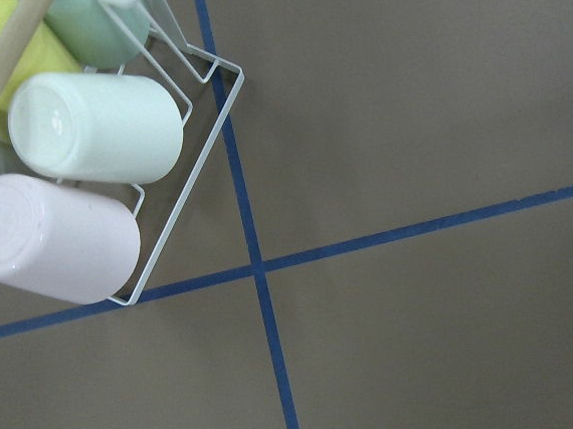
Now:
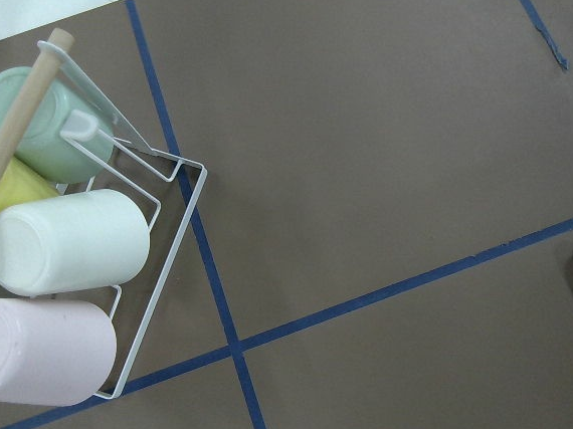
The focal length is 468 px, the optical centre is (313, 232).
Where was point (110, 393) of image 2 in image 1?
[125, 299]
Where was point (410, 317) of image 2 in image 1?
[444, 257]
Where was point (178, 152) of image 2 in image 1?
[214, 51]
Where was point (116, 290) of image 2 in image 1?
[138, 193]
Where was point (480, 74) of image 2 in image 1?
[553, 4]
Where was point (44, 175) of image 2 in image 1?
[74, 52]
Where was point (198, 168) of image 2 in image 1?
[234, 72]
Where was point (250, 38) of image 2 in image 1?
out of view
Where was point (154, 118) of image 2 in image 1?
[190, 11]
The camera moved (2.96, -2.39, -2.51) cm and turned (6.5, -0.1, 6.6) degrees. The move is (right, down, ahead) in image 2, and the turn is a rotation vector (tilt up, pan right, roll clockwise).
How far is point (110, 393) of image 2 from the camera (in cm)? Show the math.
In image 1: (125, 299)
Lens distortion: small
Corrected for the turn = (125, 299) rotated by (-6.5, 0.1, -6.6) degrees = (133, 376)
Shift in x = 133 - 110 = 23 px
Pixels from centre = 133 - 313 = -180 px
Depth = (focal length × move right - pixels from centre × move ahead) / shift = (468 × 2.96 - (-180) × (-2.51)) / 23 = (1385.28 - 451.8) / 23 = 933.48 / 23 = 40.6 cm
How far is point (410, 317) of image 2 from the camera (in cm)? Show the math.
In image 1: (444, 257)
Lens distortion: small
Corrected for the turn = (444, 257) rotated by (-6.5, 0.1, -6.6) degrees = (451, 295)
Shift in x = 451 - 410 = 41 px
Pixels from centre = 451 - 313 = 138 px
Depth = (focal length × move right - pixels from centre × move ahead) / shift = (468 × 2.96 - 138 × (-2.51)) / 41 = (1385.28 - (-346.38)) / 41 = 1731.66 / 41 = 42.2 cm
